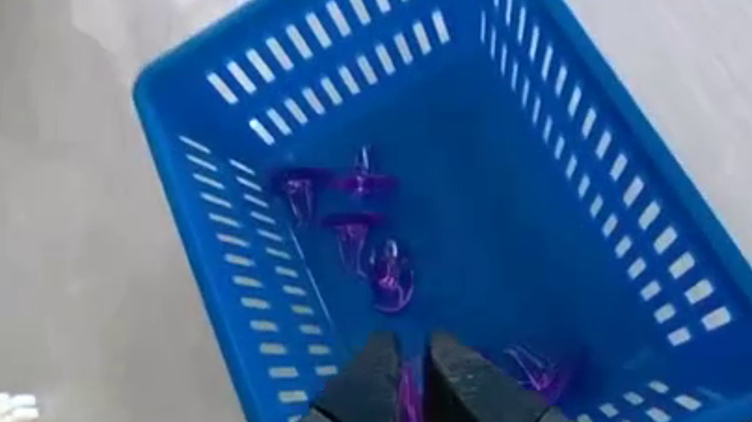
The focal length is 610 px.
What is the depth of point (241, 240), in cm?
18.3
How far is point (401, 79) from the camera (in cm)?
21.4
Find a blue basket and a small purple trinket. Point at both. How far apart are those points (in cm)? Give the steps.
Blue basket: at (412, 51), depth ≈ 20.7 cm
Small purple trinket: at (391, 276), depth ≈ 20.2 cm
Gap across the image ≈ 7.7 cm
Depth gap = 20.7 − 20.2 = 0.5 cm
Distance = √(gap across the image² + depth gap²) = √(7.7² + 0.5²) = 7.7 cm
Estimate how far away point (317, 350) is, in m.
0.19
